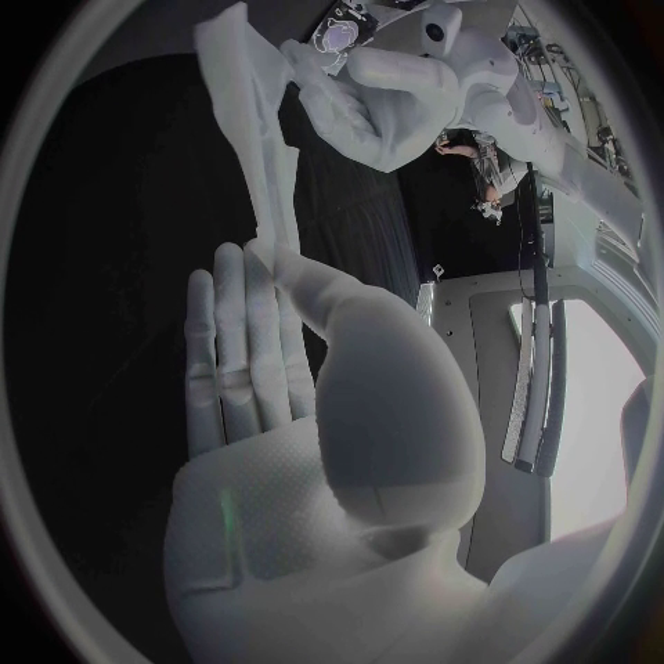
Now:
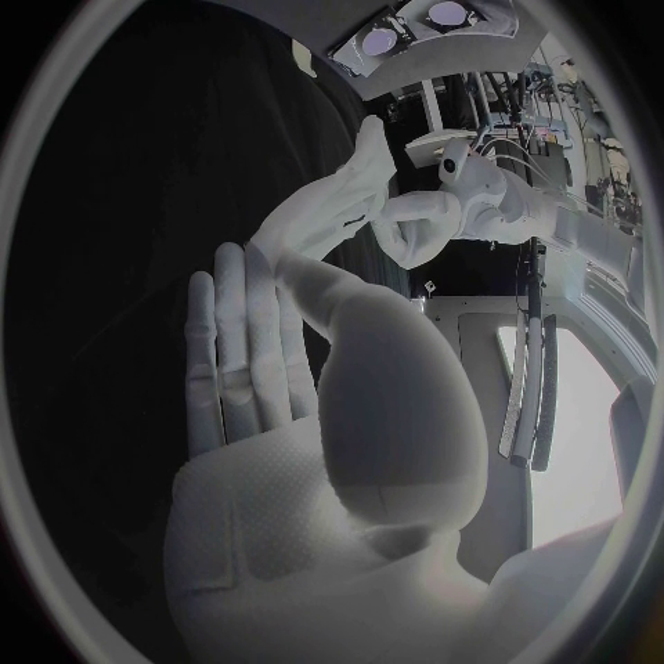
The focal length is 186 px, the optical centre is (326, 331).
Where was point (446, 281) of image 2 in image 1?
[454, 263]
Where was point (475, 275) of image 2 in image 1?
[483, 253]
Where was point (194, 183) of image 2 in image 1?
[178, 221]
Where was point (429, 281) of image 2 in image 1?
[437, 265]
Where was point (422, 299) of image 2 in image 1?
[431, 284]
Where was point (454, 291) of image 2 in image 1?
[463, 272]
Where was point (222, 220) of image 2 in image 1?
[210, 250]
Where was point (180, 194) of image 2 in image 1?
[166, 235]
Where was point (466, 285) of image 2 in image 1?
[475, 264]
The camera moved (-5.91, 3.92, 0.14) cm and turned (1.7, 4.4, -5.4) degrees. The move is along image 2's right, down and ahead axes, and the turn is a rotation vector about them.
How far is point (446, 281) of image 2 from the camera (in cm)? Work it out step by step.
Same point in image 1: (454, 263)
Lens distortion: too large to triangulate
Depth by eye: about 243.7 cm
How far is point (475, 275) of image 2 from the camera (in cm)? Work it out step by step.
Same point in image 1: (483, 253)
Lens distortion: too large to triangulate
Depth by eye: about 215.6 cm
